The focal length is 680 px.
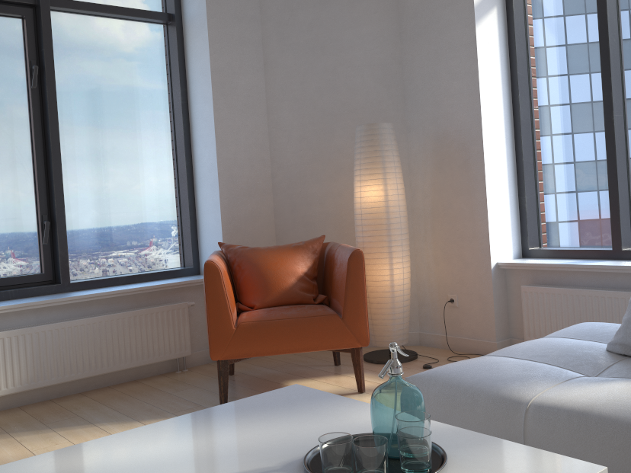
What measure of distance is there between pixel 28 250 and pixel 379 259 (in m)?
2.24

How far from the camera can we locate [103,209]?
15.0 ft

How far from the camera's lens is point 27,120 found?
4.27 m

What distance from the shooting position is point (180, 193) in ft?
16.2

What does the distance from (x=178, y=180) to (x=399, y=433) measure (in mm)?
3741

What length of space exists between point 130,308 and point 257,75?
6.12 ft

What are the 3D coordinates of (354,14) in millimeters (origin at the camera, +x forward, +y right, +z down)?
(4784, 280, -1584)

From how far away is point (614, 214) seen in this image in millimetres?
4032

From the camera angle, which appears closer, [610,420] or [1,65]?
[610,420]

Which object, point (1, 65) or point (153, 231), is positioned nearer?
point (1, 65)

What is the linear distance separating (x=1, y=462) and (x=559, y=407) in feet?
7.86

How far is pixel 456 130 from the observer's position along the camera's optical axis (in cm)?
445

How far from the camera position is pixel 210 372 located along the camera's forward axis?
4.44 m

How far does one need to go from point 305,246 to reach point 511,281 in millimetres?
1372

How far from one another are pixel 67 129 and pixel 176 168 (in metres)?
0.83

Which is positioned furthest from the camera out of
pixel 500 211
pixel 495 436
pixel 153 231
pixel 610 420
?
pixel 153 231

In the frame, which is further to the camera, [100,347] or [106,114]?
[106,114]

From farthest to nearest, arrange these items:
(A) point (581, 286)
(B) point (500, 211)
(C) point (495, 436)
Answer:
1. (B) point (500, 211)
2. (A) point (581, 286)
3. (C) point (495, 436)

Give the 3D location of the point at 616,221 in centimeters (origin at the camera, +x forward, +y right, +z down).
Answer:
(403, 178, -9)

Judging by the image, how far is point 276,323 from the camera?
3.64m

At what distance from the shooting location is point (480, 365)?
7.96 feet

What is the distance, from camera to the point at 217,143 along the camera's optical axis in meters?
4.62

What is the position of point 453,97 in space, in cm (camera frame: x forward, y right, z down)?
(445, 91, -92)
